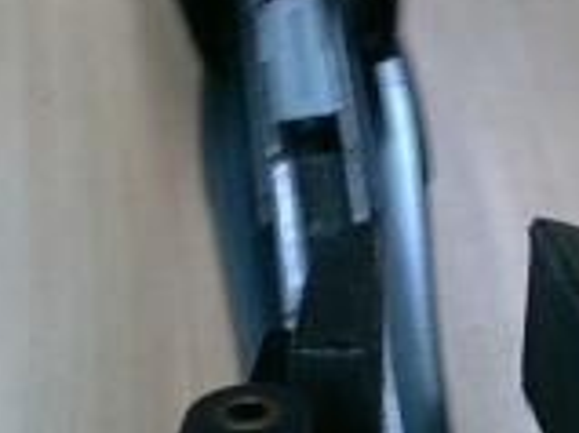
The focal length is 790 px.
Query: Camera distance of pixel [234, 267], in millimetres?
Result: 175
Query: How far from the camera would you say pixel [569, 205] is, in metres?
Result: 0.19
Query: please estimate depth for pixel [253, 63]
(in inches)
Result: 6
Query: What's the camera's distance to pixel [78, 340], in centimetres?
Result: 19
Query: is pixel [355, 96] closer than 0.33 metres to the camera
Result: Yep.
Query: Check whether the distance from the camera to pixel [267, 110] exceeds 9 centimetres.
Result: Yep.
